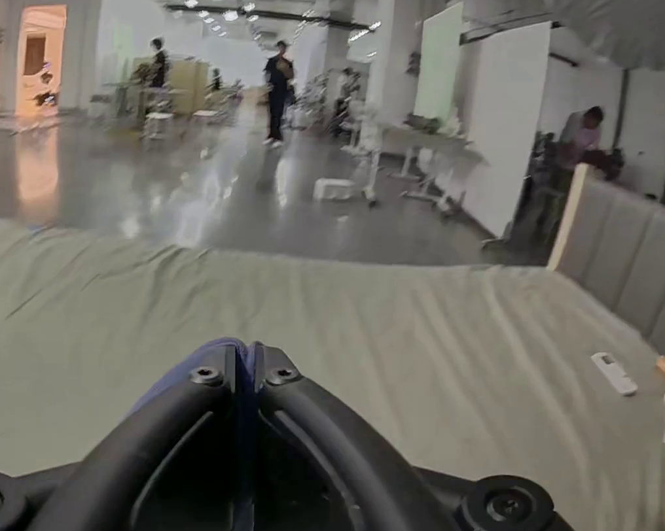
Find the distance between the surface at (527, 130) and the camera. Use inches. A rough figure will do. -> 101
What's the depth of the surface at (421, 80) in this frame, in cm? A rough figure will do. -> 425
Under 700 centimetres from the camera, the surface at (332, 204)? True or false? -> true
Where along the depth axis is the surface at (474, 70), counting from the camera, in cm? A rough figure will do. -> 341
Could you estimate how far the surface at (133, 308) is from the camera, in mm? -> 666
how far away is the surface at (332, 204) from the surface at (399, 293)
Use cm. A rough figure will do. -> 240
